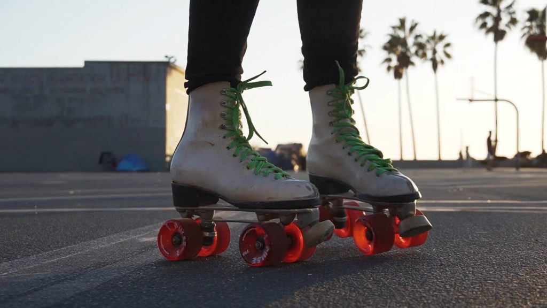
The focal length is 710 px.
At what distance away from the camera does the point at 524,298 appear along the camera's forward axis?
1467 mm

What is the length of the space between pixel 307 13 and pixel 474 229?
1.24 metres

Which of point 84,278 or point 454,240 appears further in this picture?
point 454,240

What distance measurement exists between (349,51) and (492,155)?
30.5 metres

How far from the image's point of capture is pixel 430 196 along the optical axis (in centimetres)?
678

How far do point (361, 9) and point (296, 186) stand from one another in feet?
2.76

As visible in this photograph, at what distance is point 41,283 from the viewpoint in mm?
1700

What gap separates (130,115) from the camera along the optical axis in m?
40.1

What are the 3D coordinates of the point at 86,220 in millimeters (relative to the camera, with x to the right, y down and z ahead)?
(-992, 353, 3773)

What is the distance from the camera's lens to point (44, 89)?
1559 inches

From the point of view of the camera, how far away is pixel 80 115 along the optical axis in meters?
40.2

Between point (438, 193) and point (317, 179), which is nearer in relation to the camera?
point (317, 179)

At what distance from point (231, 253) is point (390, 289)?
0.83m

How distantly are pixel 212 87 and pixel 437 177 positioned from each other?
51.4ft

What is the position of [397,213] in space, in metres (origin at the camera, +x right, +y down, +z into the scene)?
(0.39, 0.18, 2.21)

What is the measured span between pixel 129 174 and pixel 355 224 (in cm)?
2602

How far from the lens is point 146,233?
117 inches

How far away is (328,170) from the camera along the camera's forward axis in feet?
8.14

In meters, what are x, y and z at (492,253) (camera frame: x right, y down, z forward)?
(0.68, 0.31, 2.20)

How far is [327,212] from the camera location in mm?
2537

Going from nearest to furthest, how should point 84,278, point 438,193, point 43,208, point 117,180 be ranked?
point 84,278, point 43,208, point 438,193, point 117,180

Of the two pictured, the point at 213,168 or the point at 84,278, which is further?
the point at 213,168

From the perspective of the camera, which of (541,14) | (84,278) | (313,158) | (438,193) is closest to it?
(84,278)
